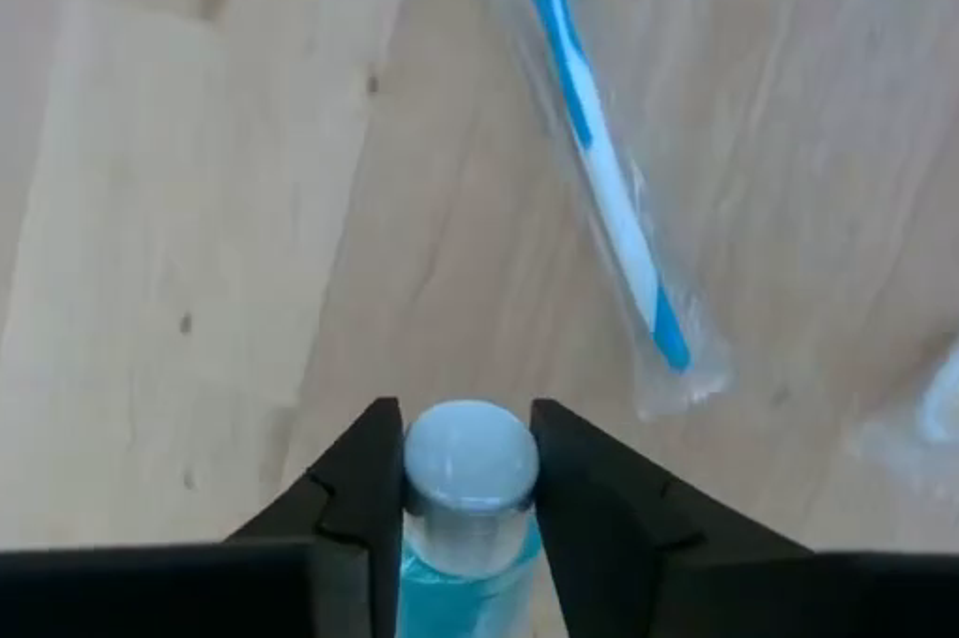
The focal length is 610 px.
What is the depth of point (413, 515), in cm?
9.2
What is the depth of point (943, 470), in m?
0.155
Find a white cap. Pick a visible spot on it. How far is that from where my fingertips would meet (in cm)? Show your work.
Where the fingertips would meet: at (470, 421), depth ≈ 11.0 cm
White cap: at (470, 441), depth ≈ 9.4 cm
Ahead = object depth − fingertip depth = 9.4 − 11.0 = -1.6 cm
Right of the fingertips ≈ -0.1 cm
Down from the fingertips ≈ 0.0 cm
Straight-line distance = √(ahead² + right² + down²) = √((-1.6)² + (-0.1)² + 0.0²) = 1.6 cm
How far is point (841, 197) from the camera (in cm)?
15.2
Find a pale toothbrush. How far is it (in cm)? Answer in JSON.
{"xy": [582, 100], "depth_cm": 15.5}
